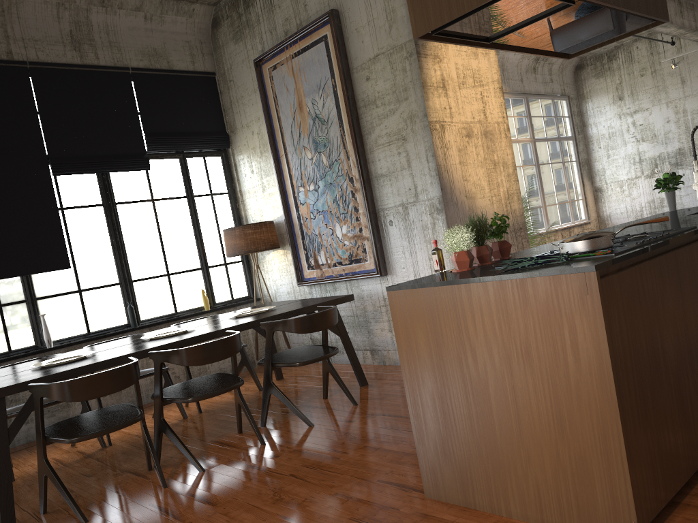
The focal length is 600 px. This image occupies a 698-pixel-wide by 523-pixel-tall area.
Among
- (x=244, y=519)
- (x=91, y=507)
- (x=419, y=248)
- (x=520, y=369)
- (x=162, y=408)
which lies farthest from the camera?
(x=419, y=248)

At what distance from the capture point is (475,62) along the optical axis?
6940mm

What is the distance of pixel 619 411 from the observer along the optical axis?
2.58m

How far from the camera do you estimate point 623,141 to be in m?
15.7

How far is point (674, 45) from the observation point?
47.4 feet

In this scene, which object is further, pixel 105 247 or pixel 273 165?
pixel 273 165

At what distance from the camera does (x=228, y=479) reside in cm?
446

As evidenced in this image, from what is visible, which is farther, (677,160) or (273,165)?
(677,160)

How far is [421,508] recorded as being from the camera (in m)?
3.41

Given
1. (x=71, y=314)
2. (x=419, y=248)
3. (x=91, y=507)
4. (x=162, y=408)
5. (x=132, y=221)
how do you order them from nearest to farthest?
(x=91, y=507), (x=162, y=408), (x=419, y=248), (x=71, y=314), (x=132, y=221)

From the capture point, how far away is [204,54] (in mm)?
8839

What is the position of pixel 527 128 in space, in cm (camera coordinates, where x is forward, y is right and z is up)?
(1471, 436, 372)

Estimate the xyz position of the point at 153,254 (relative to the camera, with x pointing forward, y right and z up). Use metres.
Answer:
(8.18, -2.65, 0.36)

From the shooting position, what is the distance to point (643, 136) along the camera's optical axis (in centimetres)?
1532

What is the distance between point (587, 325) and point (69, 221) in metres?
6.70

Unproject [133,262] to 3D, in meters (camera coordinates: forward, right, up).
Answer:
(7.99, -2.85, 0.24)

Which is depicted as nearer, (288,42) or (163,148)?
(288,42)

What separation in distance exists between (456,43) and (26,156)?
5.85 meters

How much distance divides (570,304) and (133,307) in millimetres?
6478

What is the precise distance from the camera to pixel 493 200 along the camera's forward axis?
695 centimetres

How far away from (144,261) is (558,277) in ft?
21.5

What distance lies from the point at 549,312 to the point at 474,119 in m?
4.58

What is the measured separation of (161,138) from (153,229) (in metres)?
1.26
